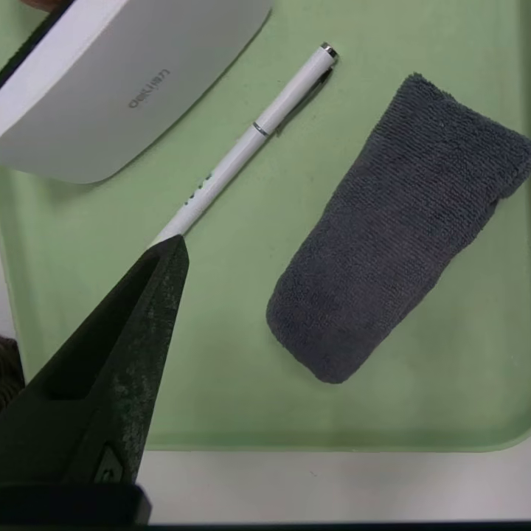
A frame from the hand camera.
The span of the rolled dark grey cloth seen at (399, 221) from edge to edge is 0.05 m.
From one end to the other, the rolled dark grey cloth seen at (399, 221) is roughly 0.12 m.
